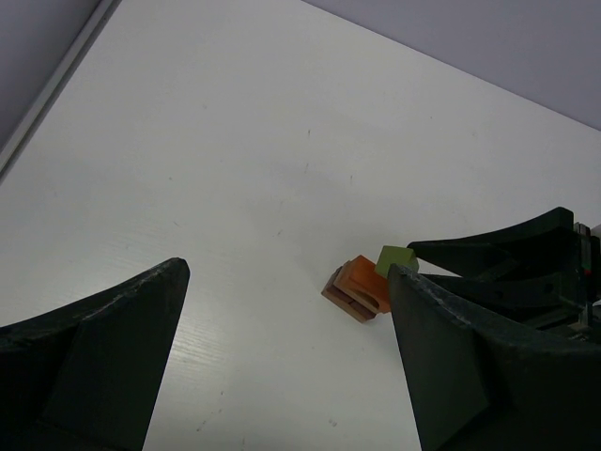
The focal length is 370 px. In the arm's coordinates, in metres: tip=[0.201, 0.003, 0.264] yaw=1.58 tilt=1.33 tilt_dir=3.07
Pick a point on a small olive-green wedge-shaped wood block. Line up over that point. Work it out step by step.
Small olive-green wedge-shaped wood block: pixel (392, 254)
Spot straight below the gripper: (216, 347)
Offset right in the image ≈ 0.136 m
Offset up in the image ≈ 0.072 m
Image right, in the arm's axes = (cos(yaw), sin(yaw)) = (cos(1.58), sin(1.58)) = (-0.009, 1.000)
Image up, in the arm's axes = (-sin(yaw), cos(yaw)) = (-1.000, -0.009)
Move = offset right · image right + offset up · image up = 0.136 · (-0.009, 1.000) + 0.072 · (-1.000, -0.009) = (-0.073, 0.135) m
New position = tip + move = (0.201, 0.003) + (-0.073, 0.135) = (0.128, 0.138) m
Length of the move = √((-0.073)² + 0.135²) = 0.153 m
Already lined up (within 0.02 m)? 0.153 ≥ 0.02, so no
